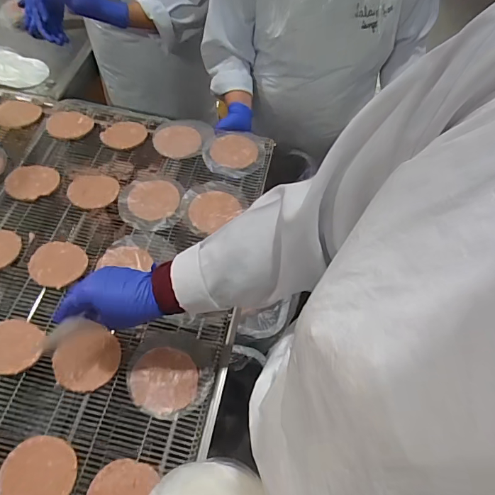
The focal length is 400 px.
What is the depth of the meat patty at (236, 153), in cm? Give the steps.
Edge pixels: (208, 151), (258, 151)
Physical size ~ 9.9 cm
Size in pixels = 258 - 208 = 50 px
Depth = focal length * physical size / size in pixels = 400 * 9.9 / 50 = 79.2 cm
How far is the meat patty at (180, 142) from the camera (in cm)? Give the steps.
Edge pixels: (152, 141), (202, 141)
Physical size ~ 10.0 cm
Size in pixels = 202 - 152 = 50 px
Depth = focal length * physical size / size in pixels = 400 * 10.0 / 50 = 80.0 cm
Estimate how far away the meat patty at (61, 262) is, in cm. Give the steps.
Edge pixels: (27, 264), (88, 264)
Physical size ~ 9.8 cm
Size in pixels = 88 - 27 = 61 px
Depth = focal length * physical size / size in pixels = 400 * 9.8 / 61 = 64.3 cm
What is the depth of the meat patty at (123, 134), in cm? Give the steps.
Edge pixels: (99, 137), (148, 132)
Physical size ~ 9.9 cm
Size in pixels = sqrt((148 - 99)**2 + (137 - 132)**2) = 49 px
Depth = focal length * physical size / size in pixels = 400 * 9.9 / 49 = 80.8 cm
